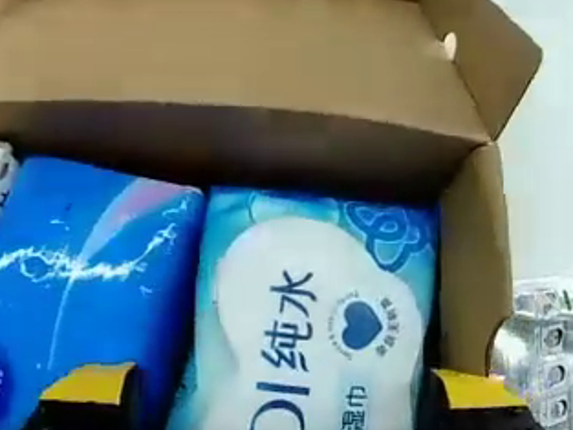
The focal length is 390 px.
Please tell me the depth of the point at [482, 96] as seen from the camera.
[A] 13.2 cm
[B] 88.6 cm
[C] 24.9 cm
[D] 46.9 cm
A
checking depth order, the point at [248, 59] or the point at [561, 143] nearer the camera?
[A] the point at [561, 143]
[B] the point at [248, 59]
B
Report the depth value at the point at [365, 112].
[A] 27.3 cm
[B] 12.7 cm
B
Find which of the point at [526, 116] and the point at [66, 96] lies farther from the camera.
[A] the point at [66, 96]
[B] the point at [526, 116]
B
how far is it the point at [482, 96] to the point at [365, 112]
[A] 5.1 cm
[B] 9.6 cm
A
